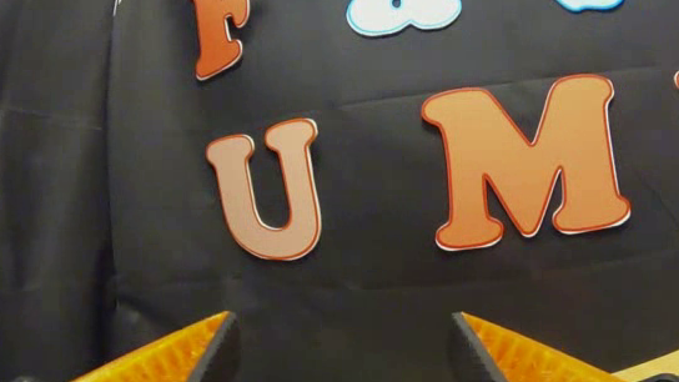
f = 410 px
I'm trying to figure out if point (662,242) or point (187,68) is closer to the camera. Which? point (662,242)
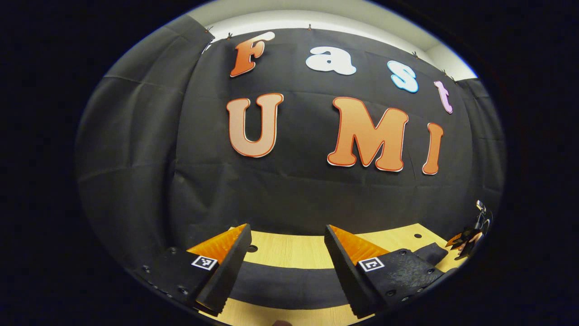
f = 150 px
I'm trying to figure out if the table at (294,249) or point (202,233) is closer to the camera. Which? the table at (294,249)
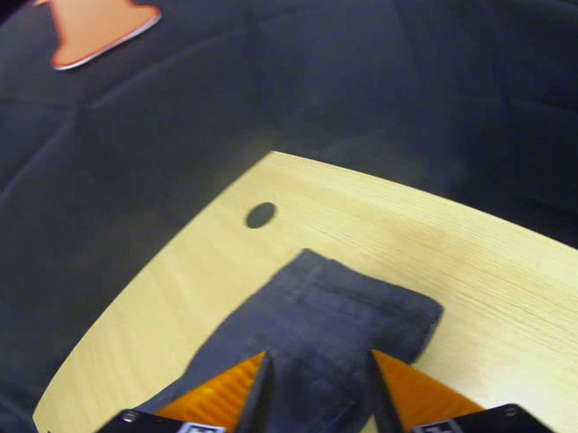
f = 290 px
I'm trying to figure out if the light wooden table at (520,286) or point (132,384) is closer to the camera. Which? the light wooden table at (520,286)
